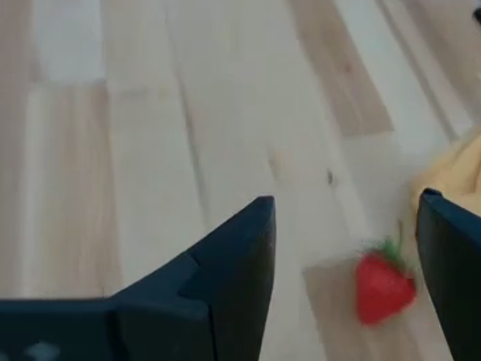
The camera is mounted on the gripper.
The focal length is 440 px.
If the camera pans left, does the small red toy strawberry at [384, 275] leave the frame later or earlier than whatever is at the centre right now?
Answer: Earlier
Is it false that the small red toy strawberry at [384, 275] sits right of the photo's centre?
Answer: No
